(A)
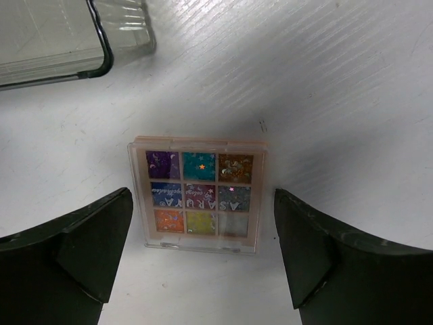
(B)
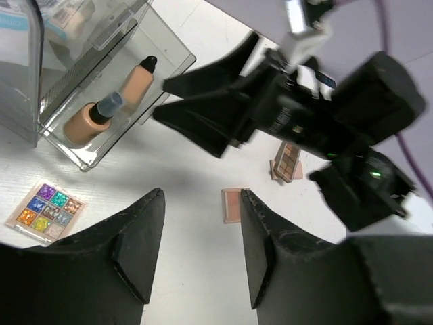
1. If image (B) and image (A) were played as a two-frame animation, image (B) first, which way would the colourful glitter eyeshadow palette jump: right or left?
Right
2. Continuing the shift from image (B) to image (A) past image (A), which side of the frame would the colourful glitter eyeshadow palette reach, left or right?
Right
